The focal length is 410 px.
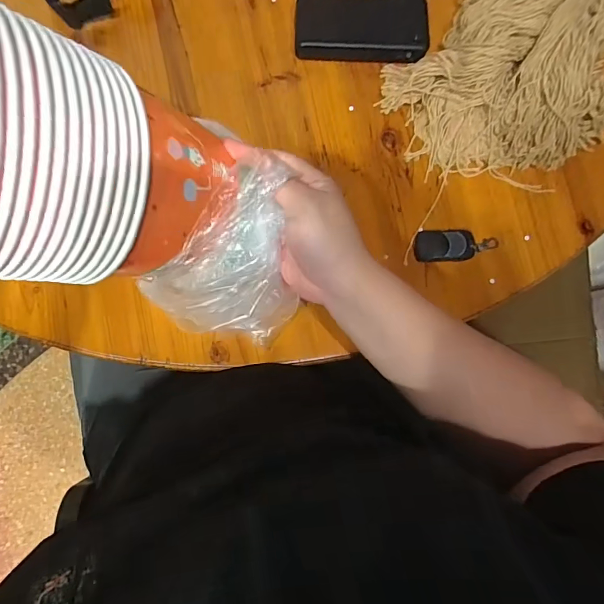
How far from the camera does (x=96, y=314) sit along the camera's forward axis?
0.41m

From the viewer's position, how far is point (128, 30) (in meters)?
0.48

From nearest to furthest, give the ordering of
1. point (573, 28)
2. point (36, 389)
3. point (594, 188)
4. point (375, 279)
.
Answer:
point (375, 279)
point (573, 28)
point (594, 188)
point (36, 389)

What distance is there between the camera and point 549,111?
18.86 inches

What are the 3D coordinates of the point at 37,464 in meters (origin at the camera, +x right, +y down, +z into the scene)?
(-0.747, 0.457, 1.031)

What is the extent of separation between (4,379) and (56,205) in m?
1.06

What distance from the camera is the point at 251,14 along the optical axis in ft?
1.66

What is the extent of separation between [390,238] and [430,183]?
8.3cm

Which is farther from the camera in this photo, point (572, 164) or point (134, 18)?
point (572, 164)

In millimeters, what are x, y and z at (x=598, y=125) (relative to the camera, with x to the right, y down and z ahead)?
(332, -200, 524)

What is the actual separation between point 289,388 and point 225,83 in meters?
0.36

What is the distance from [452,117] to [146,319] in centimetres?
41.2

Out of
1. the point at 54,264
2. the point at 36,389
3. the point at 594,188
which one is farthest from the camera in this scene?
the point at 36,389

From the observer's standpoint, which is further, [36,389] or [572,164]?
[36,389]

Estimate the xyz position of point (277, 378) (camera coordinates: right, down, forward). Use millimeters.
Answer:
(-28, 79, 412)

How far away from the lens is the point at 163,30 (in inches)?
19.20

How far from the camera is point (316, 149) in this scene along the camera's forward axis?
1.605 feet

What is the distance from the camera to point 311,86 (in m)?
0.50

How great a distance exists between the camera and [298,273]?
1.197 ft

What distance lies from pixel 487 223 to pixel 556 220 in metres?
0.08

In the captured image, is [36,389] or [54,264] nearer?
[54,264]

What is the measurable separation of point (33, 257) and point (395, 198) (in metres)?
0.39

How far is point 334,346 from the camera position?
451mm
